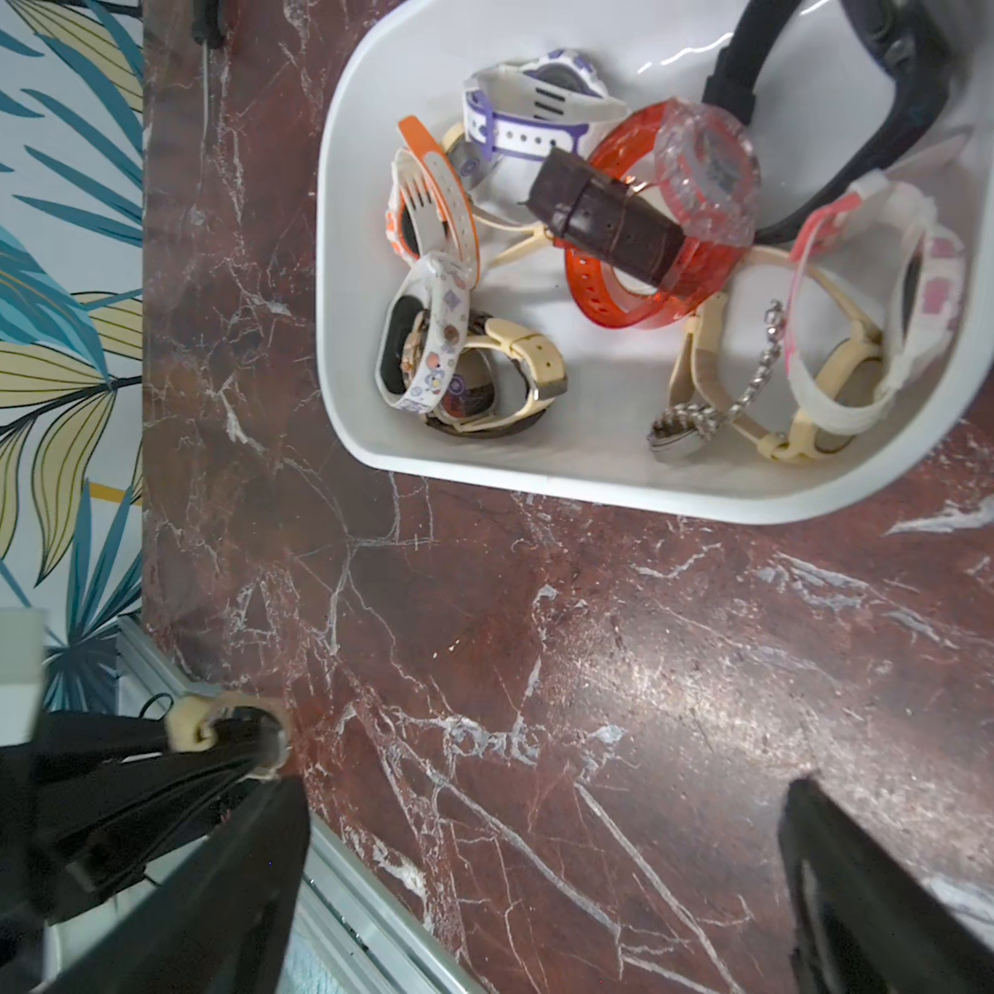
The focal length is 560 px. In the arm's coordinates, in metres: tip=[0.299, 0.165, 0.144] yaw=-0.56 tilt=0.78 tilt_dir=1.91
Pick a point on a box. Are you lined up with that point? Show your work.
Box: pixel (612, 492)
Spot straight below the gripper: (765, 636)
Offset right in the picture ≈ -0.024 m
Offset up in the picture ≈ 0.049 m
Picture right, in the arm's axes = (cos(yaw), sin(yaw)) = (cos(-0.56), sin(-0.56)) = (0.847, -0.531)
Picture up, in the arm's axes = (-sin(yaw), cos(yaw)) = (0.531, 0.847)
Move = offset right * picture right + offset up * picture up = -0.024 * (0.847, -0.531) + 0.049 * (0.531, 0.847) = (0.006, 0.054) m
New position = tip + move = (0.299, 0.165) + (0.006, 0.054) = (0.305, 0.219) m
Distance to move = sqrt(0.006^2 + 0.054^2) = 0.054 m
Lined up (within 0.02 m)? 0.054 >= 0.02, so no
